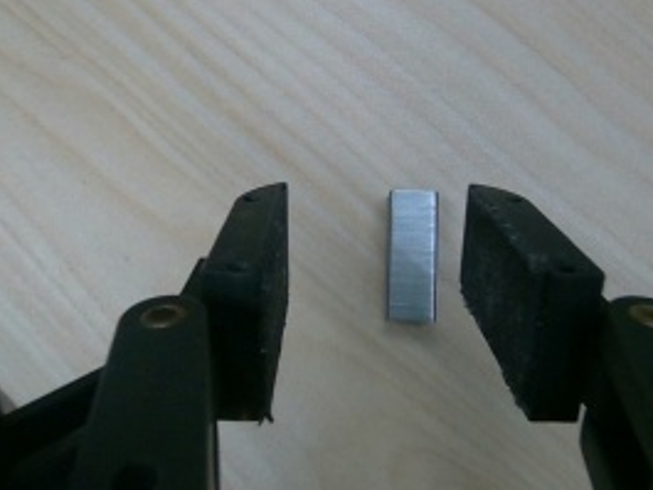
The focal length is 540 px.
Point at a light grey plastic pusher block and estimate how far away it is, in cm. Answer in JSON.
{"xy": [415, 203], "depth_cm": 14.1}
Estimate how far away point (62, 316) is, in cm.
15.0
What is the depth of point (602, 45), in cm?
15.7
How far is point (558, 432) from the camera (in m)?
0.139
